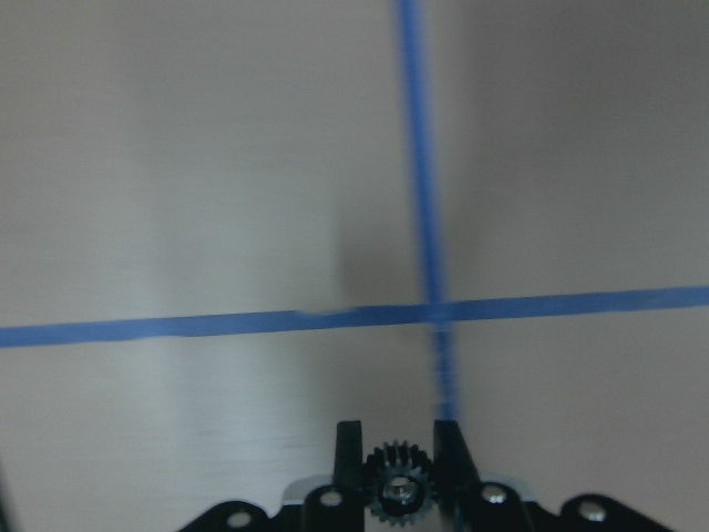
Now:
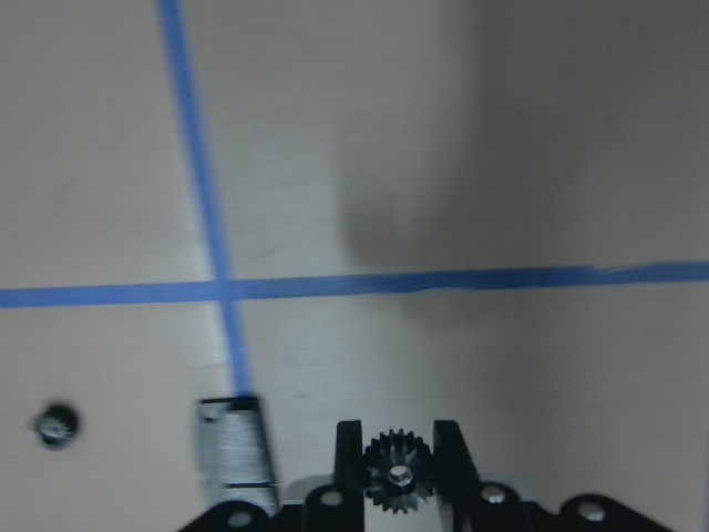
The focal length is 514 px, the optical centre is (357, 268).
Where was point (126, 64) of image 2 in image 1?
out of view
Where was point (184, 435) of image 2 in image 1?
out of view
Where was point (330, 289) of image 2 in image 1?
[121, 332]
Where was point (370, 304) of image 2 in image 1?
[162, 344]
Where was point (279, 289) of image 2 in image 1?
[69, 334]
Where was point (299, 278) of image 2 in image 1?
[88, 322]
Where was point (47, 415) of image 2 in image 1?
out of view
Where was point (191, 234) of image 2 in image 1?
out of view
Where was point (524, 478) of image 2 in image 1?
hidden
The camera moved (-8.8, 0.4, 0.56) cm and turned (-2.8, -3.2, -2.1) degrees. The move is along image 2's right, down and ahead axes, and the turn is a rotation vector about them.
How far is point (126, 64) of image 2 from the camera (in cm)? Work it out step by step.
Match in image 1: out of view, so can't triangulate
Depth ≈ 22.8 cm
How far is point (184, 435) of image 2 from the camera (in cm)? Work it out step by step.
Match in image 1: out of view, so can't triangulate
Depth ≈ 27.3 cm
